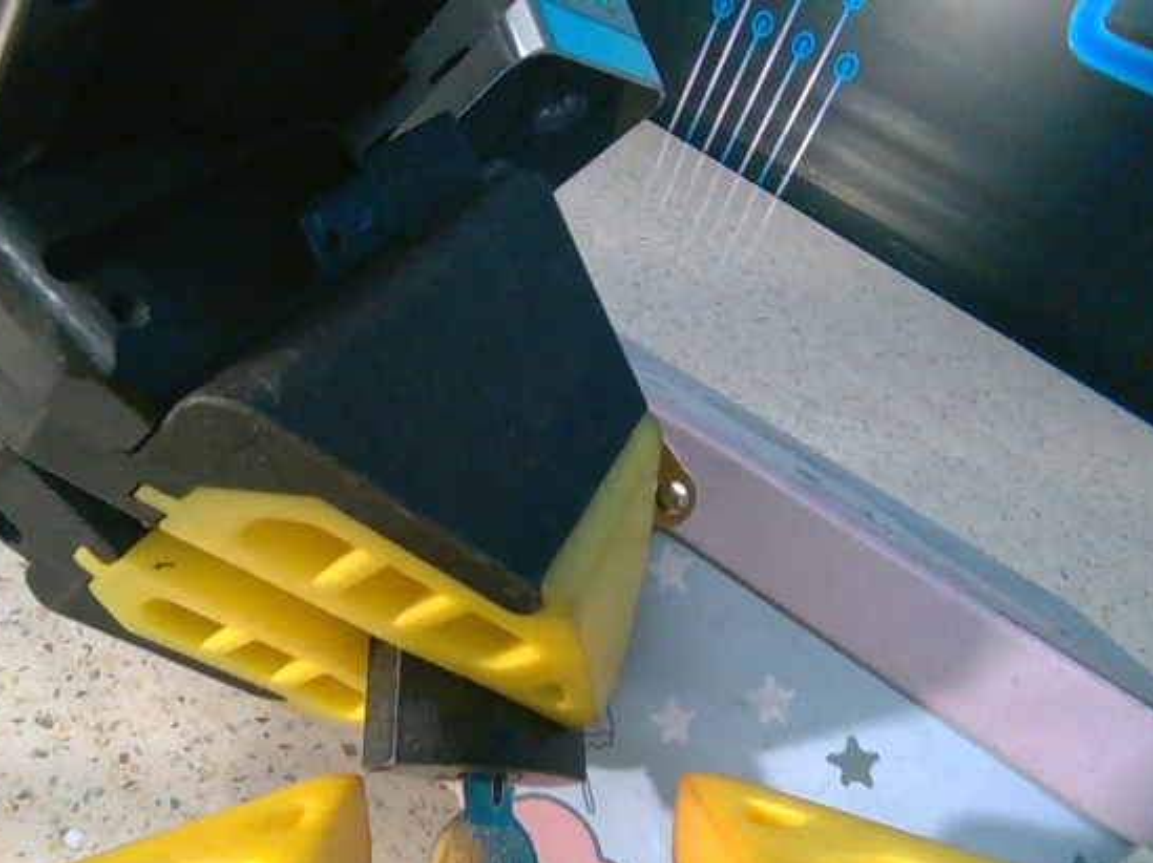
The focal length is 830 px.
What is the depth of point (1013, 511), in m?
0.374
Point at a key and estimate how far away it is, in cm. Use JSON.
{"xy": [486, 855], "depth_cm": 9.8}
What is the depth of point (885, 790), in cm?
11.5
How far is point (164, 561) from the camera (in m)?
0.087
